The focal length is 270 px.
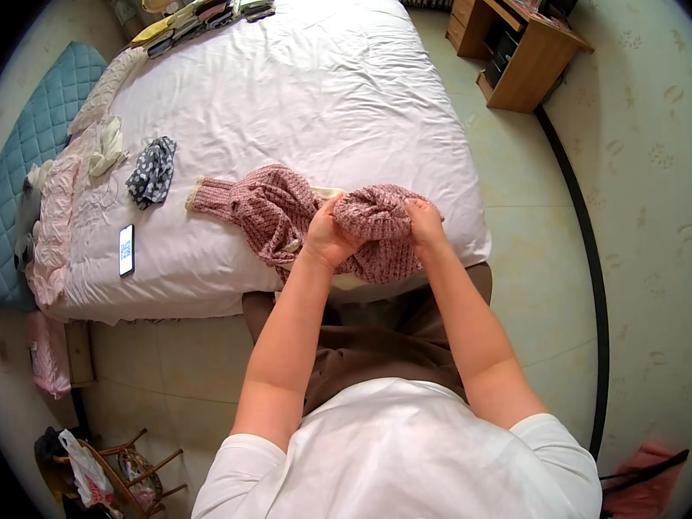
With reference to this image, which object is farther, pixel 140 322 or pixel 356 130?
pixel 140 322

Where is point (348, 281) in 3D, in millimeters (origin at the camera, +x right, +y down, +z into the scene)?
(6, 49, 601)

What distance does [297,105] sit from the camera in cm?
70.4

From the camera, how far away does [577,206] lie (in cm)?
109.6

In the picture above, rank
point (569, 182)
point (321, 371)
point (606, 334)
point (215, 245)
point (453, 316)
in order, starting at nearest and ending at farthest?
point (453, 316) < point (321, 371) < point (215, 245) < point (606, 334) < point (569, 182)

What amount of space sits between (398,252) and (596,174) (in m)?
1.432

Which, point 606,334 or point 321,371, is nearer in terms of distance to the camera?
point 321,371

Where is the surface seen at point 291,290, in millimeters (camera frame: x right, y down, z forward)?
(-77, 44, 372)

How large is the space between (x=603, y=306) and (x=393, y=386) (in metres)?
1.438

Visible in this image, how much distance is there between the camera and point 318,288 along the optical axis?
380mm

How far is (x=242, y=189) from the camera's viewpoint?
1.859 ft

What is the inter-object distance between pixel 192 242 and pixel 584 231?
1.805 m

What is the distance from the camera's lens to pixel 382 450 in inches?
8.30

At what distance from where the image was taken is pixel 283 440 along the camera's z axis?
0.233 metres

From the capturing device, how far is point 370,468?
0.191m

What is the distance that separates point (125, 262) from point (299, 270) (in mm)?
662

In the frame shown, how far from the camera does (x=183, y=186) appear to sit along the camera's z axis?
667 mm

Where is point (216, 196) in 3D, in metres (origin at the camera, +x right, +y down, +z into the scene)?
(-0.340, -0.164, 0.624)

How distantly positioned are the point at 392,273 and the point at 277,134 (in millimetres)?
505

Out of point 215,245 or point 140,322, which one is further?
point 140,322

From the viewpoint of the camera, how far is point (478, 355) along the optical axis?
333mm

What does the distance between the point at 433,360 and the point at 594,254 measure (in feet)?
4.286

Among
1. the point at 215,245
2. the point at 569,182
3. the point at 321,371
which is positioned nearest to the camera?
the point at 321,371
